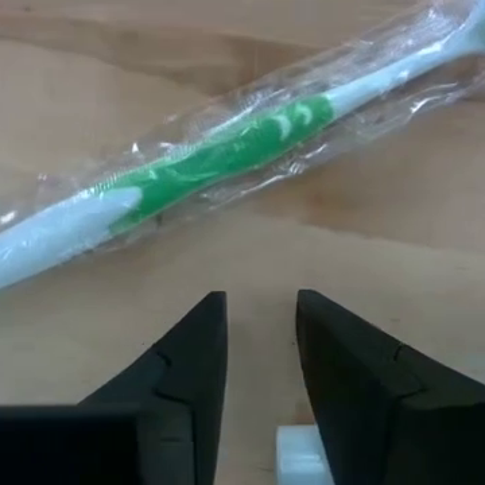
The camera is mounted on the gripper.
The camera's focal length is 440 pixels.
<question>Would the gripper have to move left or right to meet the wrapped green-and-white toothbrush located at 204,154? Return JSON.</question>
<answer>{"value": "left"}</answer>
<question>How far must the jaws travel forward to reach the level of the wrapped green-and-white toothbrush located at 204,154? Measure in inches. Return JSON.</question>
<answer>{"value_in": 0.4}</answer>
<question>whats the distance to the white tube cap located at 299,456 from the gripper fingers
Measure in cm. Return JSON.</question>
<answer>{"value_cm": 3.7}</answer>
